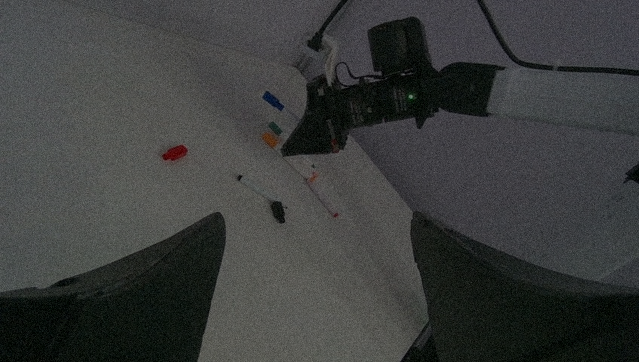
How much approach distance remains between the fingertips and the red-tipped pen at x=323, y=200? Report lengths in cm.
25.9
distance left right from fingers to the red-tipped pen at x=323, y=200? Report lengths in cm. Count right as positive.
0.7
